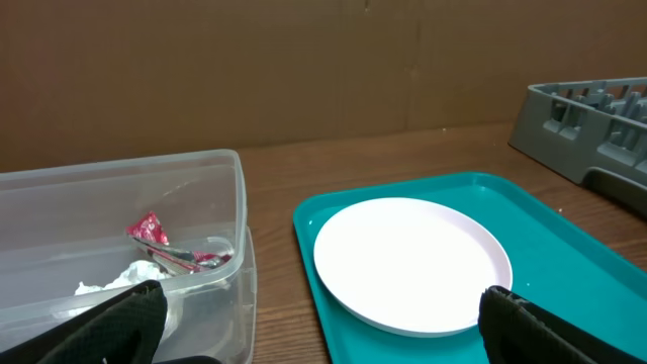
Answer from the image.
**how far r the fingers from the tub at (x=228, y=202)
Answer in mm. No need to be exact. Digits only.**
286

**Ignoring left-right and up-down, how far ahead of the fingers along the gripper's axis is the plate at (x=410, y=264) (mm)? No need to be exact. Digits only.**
192

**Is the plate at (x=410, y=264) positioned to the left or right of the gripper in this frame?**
right

